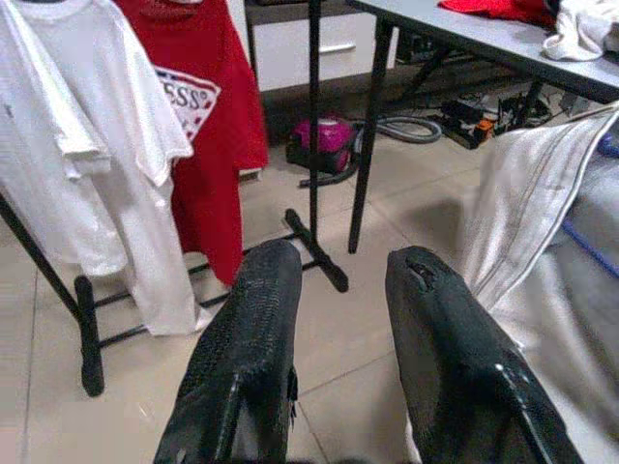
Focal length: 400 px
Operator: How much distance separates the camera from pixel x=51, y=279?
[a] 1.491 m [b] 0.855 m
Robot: b
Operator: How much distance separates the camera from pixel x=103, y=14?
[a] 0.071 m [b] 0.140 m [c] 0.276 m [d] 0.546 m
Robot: d
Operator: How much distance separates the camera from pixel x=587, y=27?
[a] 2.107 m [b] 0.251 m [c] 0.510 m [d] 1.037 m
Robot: c
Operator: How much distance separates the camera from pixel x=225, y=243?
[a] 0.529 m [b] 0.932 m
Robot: b
